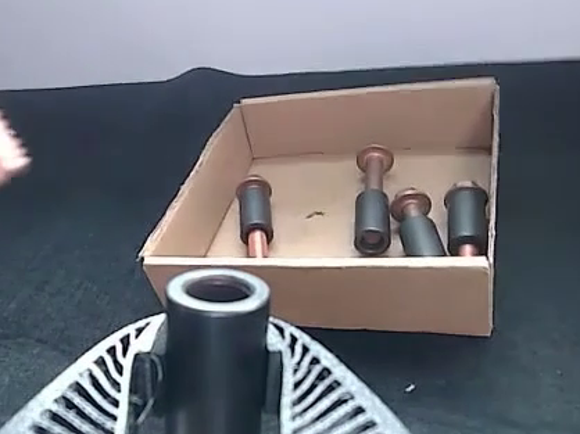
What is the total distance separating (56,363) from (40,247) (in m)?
0.112

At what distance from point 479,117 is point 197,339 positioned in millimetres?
287

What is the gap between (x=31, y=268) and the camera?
38.9 cm

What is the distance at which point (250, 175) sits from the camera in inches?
14.45

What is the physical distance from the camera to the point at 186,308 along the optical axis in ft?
0.372

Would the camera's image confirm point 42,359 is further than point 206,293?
Yes

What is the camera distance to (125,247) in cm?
38.3

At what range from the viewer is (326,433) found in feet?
0.320

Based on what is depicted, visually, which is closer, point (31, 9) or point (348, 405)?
point (348, 405)

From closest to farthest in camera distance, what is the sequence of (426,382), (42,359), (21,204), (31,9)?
(426,382) → (42,359) → (21,204) → (31,9)

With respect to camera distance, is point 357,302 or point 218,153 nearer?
point 357,302

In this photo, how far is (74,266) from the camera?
37.9 cm

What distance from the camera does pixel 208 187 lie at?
0.355 metres

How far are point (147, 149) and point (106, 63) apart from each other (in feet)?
0.470

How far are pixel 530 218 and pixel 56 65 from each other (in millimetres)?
455

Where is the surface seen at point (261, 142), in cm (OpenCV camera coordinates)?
(-1.8, -4.8, 40.3)

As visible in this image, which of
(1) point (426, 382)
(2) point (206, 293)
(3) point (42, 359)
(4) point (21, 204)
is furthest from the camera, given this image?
(4) point (21, 204)

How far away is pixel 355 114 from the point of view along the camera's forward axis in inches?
14.90

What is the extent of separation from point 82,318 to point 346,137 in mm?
187

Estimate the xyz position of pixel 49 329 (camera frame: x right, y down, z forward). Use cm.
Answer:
(-13.5, 6.3, 34.1)

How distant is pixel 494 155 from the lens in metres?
0.312

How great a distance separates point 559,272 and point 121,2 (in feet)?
1.323

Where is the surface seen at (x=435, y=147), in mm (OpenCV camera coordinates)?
(83, -40, 376)
